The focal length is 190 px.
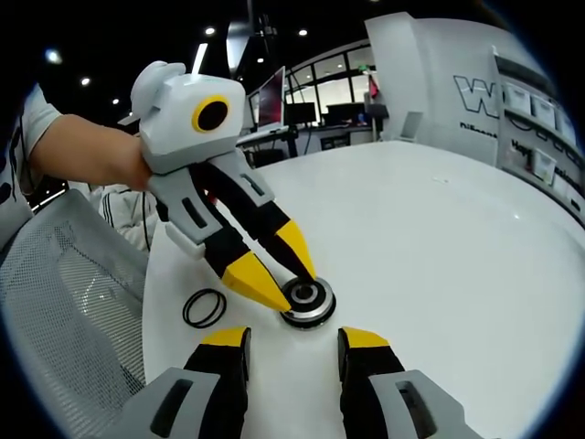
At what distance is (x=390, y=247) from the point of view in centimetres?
19.0

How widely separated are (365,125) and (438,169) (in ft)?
5.869

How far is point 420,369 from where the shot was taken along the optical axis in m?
0.084

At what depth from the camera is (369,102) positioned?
1719 millimetres

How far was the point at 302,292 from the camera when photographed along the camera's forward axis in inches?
5.46

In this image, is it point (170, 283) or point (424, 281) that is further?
point (170, 283)

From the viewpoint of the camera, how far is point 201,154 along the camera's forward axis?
0.120 m

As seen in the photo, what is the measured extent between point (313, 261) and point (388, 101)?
2228 millimetres

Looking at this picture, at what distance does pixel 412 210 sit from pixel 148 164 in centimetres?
30.5

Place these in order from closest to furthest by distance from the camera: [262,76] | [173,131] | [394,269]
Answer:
1. [173,131]
2. [394,269]
3. [262,76]

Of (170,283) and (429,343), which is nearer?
(429,343)

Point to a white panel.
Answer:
[439,82]

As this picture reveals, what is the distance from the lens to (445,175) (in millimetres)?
348

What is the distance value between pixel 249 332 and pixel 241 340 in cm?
1.7

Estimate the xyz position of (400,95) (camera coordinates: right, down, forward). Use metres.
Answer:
(1.095, -1.417, 1.399)

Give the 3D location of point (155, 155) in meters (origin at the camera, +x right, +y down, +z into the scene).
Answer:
(-0.085, -0.048, 0.089)

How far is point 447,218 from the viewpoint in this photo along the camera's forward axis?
21.2 cm

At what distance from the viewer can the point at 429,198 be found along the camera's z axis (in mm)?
263
